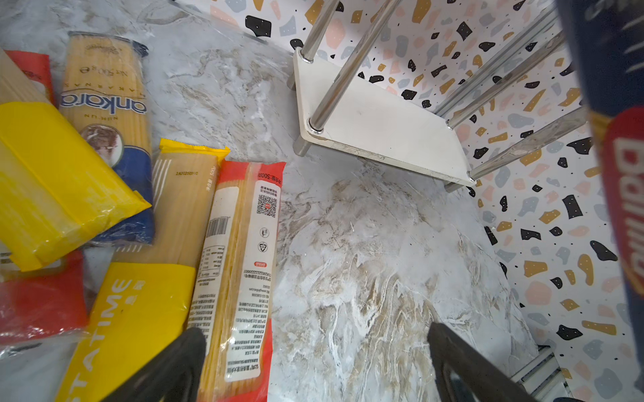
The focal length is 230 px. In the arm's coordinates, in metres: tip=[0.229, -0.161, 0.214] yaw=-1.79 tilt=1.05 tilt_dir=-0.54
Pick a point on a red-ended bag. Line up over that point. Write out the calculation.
Red-ended bag: at (244, 260)
Going straight down, the gripper lands at: (238, 343)
Offset right in the image: about -0.006 m (measured in the arm's xy plane; from this camera angle, the point appears right of the landing spot)
Offset up in the image: about 0.069 m
Image right, in the arm's axes = (cos(yaw), sin(yaw)) = (cos(-1.79), sin(-1.79)) = (-0.217, -0.976)
Image up, in the arm's axes = (-sin(yaw), cos(yaw)) = (0.976, -0.217)
Move = offset right * image right + offset up * image up = -0.006 * (-0.217, -0.976) + 0.069 * (0.976, -0.217) = (0.069, -0.009) m
Goal = tip + move = (0.229, -0.161) + (0.069, -0.009) = (0.298, -0.170) m
Length of the move = sqrt(0.069^2 + (-0.009)^2) = 0.070 m
Lined up before moving (within 0.02 m)? 0.070 >= 0.02, so no
